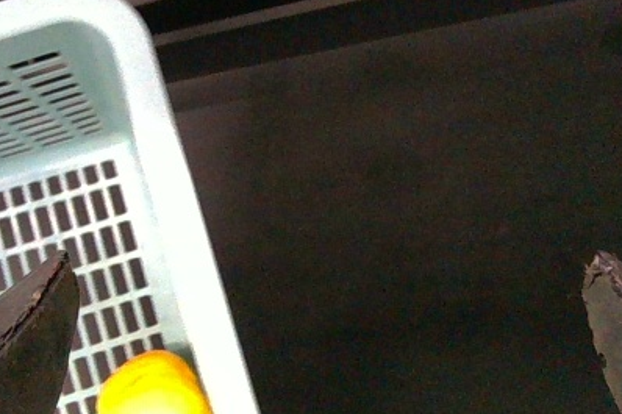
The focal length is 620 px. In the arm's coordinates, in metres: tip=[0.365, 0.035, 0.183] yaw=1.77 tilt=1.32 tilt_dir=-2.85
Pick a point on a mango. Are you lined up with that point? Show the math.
Mango: at (155, 413)
Where the gripper would land if lowered straight down: below the picture
Gap right in the picture ≈ -0.160 m
Gap up in the picture ≈ 0.076 m
Picture right, in the arm's axes = (cos(yaw), sin(yaw)) = (cos(1.77), sin(1.77)) = (-0.198, 0.980)
Picture up, in the arm's axes = (-sin(yaw), cos(yaw)) = (-0.980, -0.198)
Move = gap right × picture right + gap up × picture up = -0.160 × (-0.198, 0.980) + 0.076 × (-0.980, -0.198) = (-0.043, -0.172) m
Goal = tip + move = (0.365, 0.035) + (-0.043, -0.172) = (0.322, -0.137) m
Distance to move = √((-0.043)² + (-0.172)²) = 0.177 m
Lined up (within 0.02 m)? 0.177 ≥ 0.02, so no
